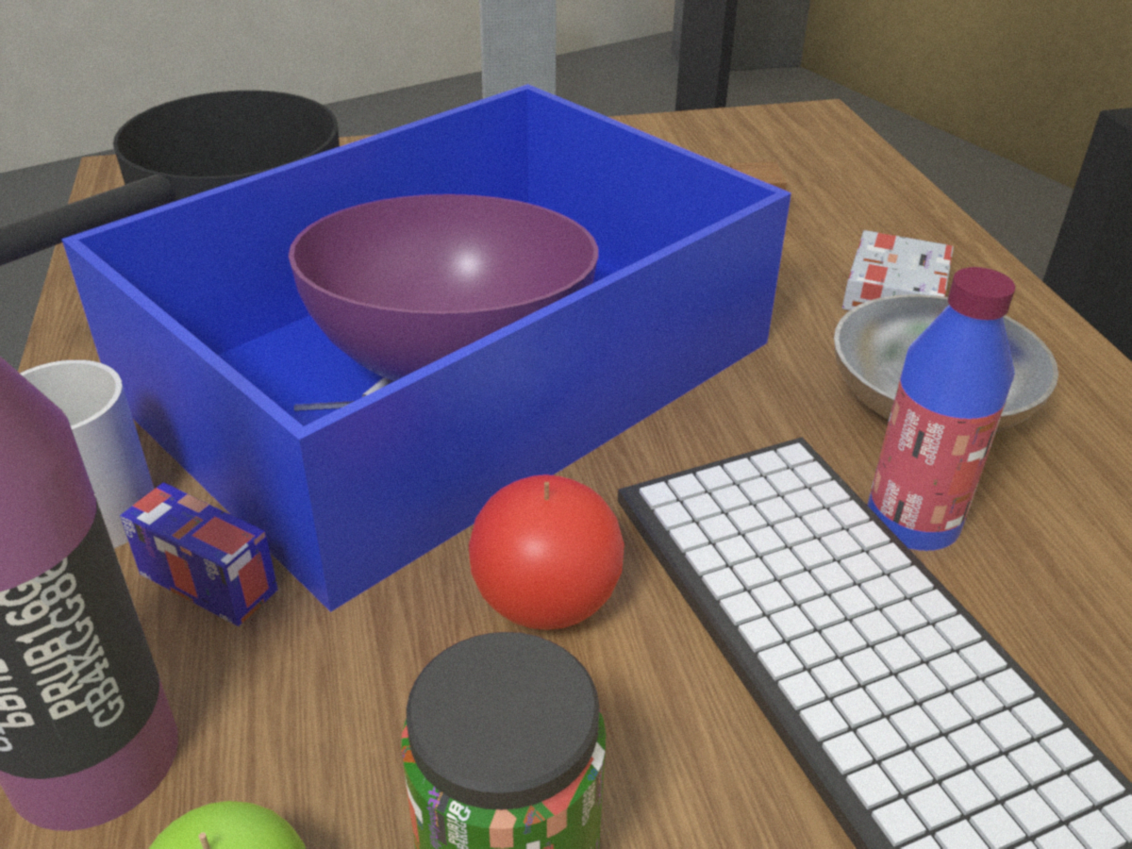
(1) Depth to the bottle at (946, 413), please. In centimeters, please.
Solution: 55
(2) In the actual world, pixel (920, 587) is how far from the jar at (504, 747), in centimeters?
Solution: 28
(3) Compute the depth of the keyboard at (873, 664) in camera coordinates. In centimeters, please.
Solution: 53
